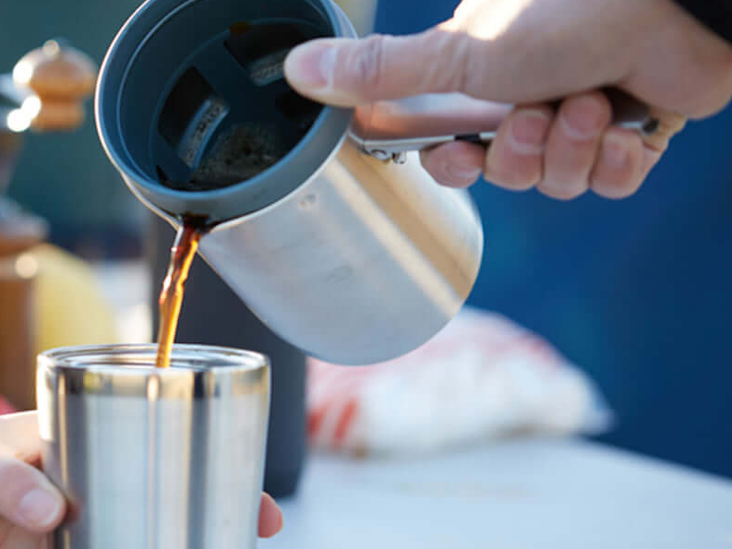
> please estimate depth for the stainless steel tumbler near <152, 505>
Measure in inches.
31.1 inches
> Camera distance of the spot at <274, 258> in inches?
33.1 inches
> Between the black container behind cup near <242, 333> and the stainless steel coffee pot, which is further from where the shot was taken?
the black container behind cup
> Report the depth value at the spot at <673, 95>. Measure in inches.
33.2 inches
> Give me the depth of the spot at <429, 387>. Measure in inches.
46.8 inches
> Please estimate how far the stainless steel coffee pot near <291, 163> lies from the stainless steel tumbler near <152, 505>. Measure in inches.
5.5 inches
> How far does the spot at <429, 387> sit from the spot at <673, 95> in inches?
14.7 inches
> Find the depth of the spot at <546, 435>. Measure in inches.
48.6 inches
